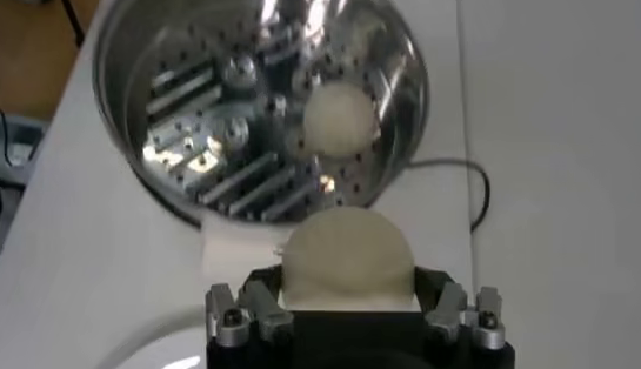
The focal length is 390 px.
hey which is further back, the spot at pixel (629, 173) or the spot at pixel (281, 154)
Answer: the spot at pixel (629, 173)
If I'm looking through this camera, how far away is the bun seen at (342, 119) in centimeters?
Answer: 38.0 centimeters
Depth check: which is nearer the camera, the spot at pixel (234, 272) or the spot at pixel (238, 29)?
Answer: the spot at pixel (234, 272)
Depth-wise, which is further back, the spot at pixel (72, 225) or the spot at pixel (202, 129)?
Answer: the spot at pixel (72, 225)
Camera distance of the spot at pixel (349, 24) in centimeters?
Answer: 44.3 centimeters
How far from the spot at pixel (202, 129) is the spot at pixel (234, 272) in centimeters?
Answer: 15.4 centimeters
